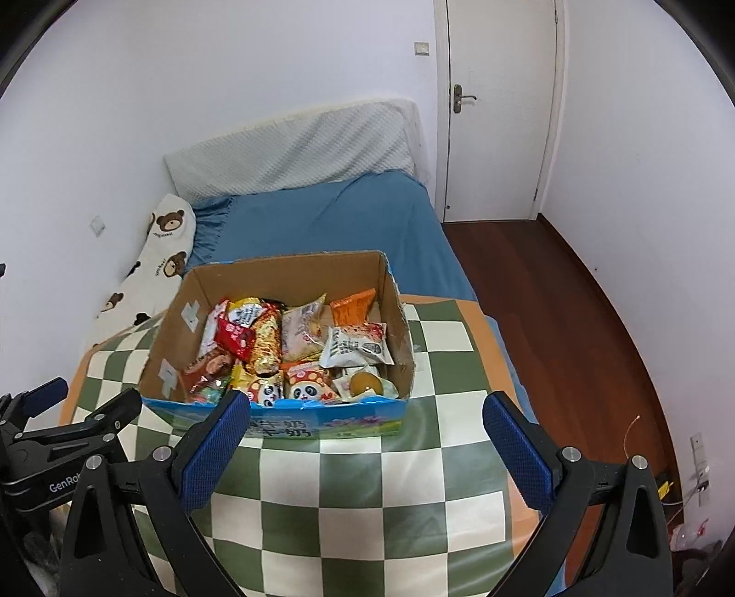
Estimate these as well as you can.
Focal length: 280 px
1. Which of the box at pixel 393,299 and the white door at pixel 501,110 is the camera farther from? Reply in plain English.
The white door, it's more distant.
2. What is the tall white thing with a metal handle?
It is a closed door.
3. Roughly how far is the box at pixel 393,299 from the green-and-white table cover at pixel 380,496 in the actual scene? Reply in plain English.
Just about 25.8 cm.
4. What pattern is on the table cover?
Green and white checks
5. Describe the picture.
An open cardboard box of packaged snacks sits on a checked cloth in a white-walled room, with a blue-covered bed behind it and black gripper jaws in the foreground.
